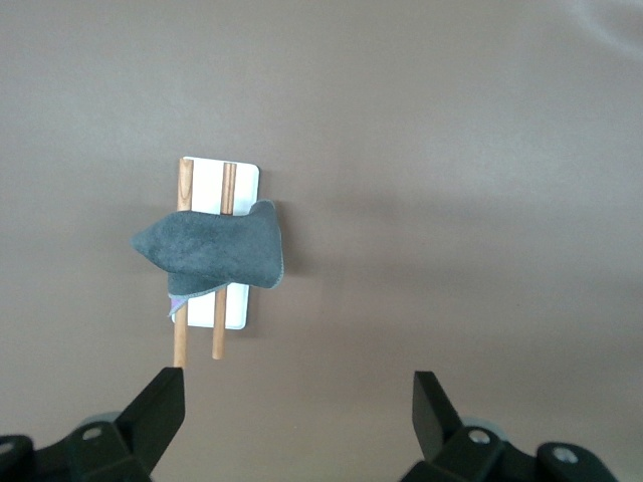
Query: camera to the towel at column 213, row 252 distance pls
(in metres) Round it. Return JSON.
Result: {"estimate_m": 0.41}
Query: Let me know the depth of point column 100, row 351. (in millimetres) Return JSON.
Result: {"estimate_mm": 568}
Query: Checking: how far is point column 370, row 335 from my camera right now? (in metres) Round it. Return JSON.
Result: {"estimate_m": 0.60}
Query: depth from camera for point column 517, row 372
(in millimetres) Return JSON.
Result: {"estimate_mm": 638}
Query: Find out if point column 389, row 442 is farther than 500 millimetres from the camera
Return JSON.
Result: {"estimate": true}
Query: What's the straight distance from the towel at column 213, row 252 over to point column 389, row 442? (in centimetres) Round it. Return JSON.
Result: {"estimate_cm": 45}
